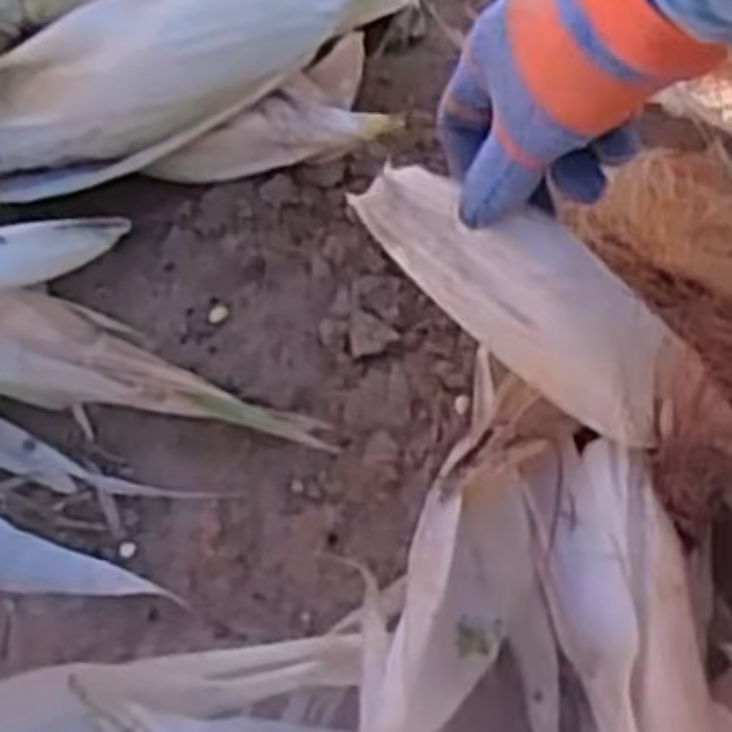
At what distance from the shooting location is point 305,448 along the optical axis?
23.45 inches

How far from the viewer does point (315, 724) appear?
52.2 cm

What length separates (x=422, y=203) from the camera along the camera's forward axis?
0.515 m

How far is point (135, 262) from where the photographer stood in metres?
0.632

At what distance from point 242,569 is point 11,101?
24.9cm

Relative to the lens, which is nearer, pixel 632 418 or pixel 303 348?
pixel 632 418

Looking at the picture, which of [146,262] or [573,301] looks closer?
[573,301]

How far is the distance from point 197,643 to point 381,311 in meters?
0.178

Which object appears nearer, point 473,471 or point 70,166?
point 473,471

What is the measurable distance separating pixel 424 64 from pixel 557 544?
1.025 ft

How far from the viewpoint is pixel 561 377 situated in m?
0.526

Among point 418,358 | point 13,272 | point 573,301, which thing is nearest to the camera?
point 573,301

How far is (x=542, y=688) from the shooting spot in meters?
0.521

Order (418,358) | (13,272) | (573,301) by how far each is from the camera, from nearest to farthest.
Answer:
(573,301)
(13,272)
(418,358)

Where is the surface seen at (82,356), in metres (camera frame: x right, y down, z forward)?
(-0.128, -0.005, 0.586)

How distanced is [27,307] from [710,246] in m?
0.314

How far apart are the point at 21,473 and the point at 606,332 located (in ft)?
0.884

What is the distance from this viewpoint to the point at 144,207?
65.0 cm

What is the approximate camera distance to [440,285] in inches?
20.74

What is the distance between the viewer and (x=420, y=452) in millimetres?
597

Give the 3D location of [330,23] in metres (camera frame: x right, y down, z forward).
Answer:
(-0.017, -0.163, 0.601)

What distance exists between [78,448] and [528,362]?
212 mm

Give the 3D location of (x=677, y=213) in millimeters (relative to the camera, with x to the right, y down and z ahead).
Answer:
(143, -70, 580)
